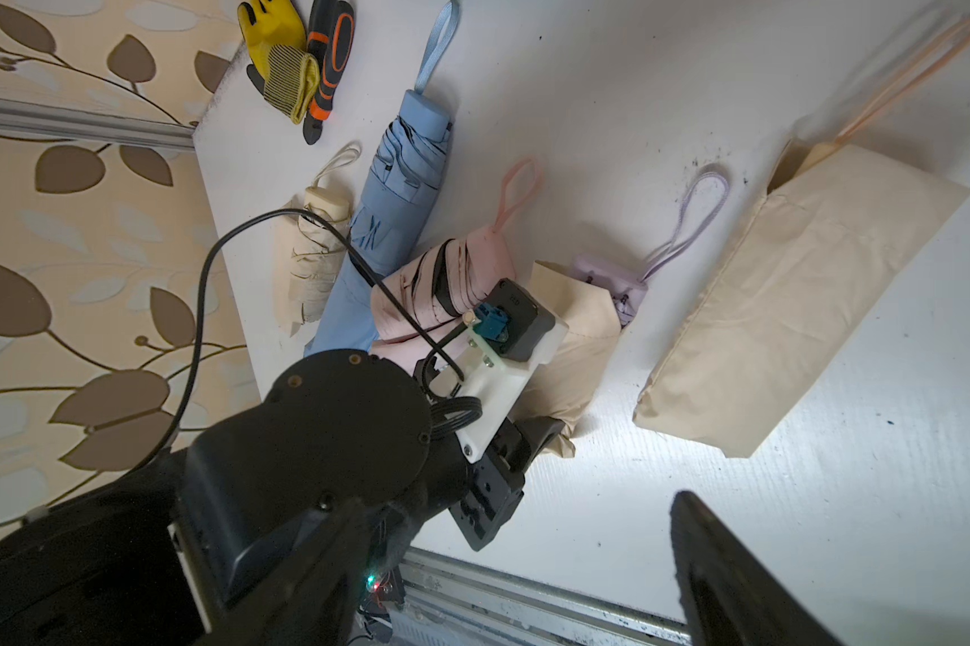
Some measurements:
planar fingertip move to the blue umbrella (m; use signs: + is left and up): 0.098, 0.028
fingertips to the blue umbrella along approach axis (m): 0.294
